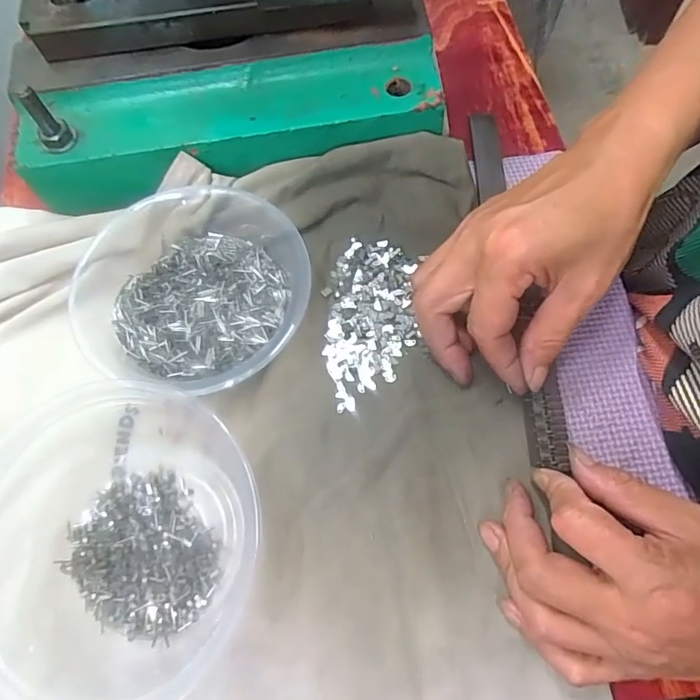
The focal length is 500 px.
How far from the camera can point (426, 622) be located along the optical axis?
23.3cm

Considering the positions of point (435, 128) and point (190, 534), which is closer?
point (190, 534)

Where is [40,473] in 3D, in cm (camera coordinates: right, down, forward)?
(-17.1, 6.8, 27.5)

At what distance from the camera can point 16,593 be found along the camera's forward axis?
248mm

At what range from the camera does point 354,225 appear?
31.1cm

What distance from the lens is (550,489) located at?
234mm

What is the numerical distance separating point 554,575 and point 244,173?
0.277 m

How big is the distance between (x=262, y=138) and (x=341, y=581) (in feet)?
0.819

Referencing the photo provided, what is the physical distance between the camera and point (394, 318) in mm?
287

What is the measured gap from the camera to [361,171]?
1.015ft

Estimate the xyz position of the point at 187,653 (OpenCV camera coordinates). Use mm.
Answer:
(-77, 142, 234)

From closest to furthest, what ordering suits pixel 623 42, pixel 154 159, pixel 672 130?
pixel 672 130, pixel 154 159, pixel 623 42

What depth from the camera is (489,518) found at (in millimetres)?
249

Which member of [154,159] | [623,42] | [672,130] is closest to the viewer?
[672,130]

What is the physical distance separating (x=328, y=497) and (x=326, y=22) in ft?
0.911

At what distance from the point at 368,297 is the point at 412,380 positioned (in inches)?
2.16

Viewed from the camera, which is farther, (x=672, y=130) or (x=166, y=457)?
(x=166, y=457)

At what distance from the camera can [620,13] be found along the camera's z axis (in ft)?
4.784

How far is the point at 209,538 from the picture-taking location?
254mm

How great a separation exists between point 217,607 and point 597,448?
0.208 m

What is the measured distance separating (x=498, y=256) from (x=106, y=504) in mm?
233

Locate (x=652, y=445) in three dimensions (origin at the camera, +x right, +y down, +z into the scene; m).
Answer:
(0.158, 0.050, 0.260)

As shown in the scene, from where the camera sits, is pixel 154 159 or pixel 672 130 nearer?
pixel 672 130
